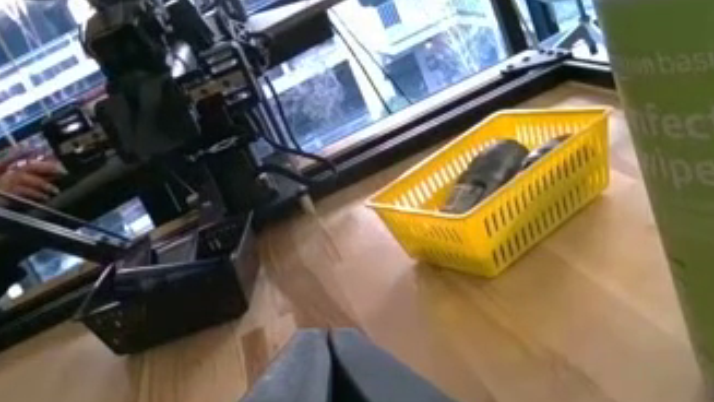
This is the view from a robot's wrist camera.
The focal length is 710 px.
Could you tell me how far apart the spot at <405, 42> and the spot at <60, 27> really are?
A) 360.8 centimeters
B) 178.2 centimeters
B)

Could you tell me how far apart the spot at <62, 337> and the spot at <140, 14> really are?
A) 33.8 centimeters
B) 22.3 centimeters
A)

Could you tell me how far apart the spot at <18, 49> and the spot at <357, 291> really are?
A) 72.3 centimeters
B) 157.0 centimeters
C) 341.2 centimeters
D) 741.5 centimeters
C)

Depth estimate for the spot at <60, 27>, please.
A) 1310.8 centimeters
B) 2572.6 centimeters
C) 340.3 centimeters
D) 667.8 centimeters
C)

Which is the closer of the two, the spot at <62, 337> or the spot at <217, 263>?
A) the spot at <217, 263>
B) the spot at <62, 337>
A)

